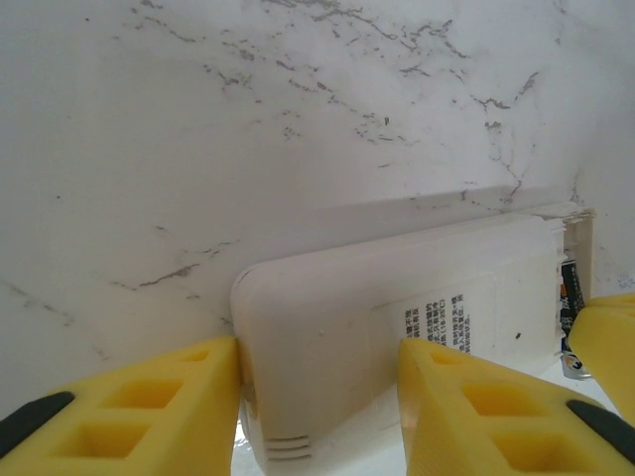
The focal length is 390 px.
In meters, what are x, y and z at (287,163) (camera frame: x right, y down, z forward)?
(-0.007, -0.018, 0.094)

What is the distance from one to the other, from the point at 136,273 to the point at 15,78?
4.2cm

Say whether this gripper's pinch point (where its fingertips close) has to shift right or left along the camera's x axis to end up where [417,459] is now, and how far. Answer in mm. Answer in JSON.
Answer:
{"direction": "right", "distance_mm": 19}

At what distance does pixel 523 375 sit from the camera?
7.1cm

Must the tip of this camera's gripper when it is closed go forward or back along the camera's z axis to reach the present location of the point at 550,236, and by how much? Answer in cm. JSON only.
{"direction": "forward", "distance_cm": 2.1}

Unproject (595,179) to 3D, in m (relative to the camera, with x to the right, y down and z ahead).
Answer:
(0.108, -0.022, 0.148)

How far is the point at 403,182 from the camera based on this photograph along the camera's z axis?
0.110 m

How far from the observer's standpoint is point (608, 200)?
153 millimetres

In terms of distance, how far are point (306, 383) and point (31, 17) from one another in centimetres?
8.9

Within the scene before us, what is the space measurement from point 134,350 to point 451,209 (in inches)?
3.71

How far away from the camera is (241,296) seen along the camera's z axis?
0.086 meters

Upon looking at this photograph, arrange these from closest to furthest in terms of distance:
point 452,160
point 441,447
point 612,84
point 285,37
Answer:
1. point 441,447
2. point 285,37
3. point 452,160
4. point 612,84

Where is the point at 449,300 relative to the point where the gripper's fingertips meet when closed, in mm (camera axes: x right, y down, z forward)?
(33, -13, 3)

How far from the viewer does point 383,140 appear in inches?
4.15

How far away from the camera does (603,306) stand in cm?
11.5

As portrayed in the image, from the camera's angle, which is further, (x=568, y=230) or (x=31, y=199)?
(x=568, y=230)

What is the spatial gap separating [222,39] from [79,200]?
0.046 metres

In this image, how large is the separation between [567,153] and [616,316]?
0.063 m

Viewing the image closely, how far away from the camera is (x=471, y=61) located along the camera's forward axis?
116mm

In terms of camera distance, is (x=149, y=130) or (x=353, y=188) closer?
(x=149, y=130)

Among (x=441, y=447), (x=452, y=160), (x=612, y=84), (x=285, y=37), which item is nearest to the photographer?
(x=441, y=447)

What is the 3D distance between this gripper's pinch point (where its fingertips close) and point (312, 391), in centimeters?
1.1

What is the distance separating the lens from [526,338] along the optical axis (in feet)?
0.375

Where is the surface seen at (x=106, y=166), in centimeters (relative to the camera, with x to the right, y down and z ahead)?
(-4.2, -1.4, 7.8)

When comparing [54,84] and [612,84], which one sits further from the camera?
[612,84]

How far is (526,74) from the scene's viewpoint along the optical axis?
12.6cm

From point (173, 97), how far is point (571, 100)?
0.441 feet
